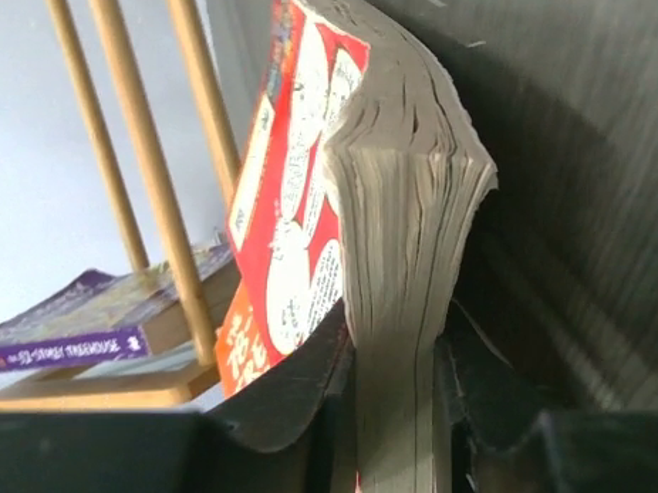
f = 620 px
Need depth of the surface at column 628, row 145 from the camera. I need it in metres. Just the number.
0.109
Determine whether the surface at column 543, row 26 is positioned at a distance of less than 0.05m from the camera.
no
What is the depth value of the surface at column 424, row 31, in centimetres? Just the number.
17.9
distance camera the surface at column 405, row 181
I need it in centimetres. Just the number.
10.7
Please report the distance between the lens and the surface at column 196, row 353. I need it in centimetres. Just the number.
39.7
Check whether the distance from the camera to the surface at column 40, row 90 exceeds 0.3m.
yes
